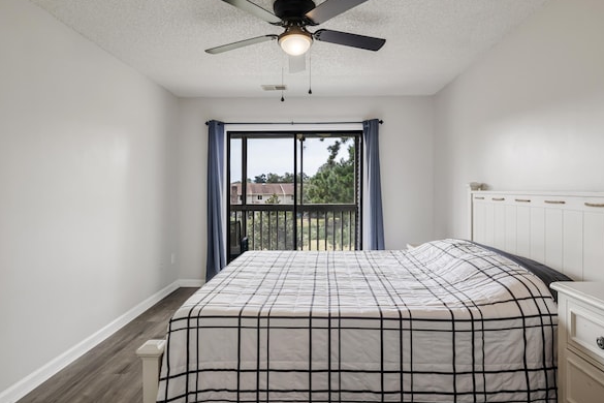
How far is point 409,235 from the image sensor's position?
419cm

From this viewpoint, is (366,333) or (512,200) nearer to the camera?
(366,333)

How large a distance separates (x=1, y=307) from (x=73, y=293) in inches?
22.8

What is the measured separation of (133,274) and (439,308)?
2.98m

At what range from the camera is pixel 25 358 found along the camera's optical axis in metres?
2.11

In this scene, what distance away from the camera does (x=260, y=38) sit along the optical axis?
207cm

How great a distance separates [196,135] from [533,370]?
411 centimetres

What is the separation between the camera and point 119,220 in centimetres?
310

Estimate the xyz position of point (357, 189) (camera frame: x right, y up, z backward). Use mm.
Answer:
(756, 161, -4348)

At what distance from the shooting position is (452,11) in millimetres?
2150

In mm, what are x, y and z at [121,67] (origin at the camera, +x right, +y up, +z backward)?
(-1691, 1256, -3078)

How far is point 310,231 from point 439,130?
2124 millimetres

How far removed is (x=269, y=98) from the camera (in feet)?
13.9

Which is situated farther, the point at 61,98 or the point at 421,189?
the point at 421,189

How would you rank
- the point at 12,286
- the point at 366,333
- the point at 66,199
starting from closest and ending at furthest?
the point at 366,333 → the point at 12,286 → the point at 66,199

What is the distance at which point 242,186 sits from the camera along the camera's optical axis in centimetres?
449

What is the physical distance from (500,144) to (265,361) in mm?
2444

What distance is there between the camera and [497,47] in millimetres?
2616

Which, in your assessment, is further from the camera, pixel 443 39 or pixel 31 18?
pixel 443 39

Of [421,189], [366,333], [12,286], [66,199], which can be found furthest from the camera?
[421,189]

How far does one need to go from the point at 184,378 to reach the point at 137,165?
2.54 meters

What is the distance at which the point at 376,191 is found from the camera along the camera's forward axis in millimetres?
4076

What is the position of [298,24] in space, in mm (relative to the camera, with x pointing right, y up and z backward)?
(-18, 1117, -2028)
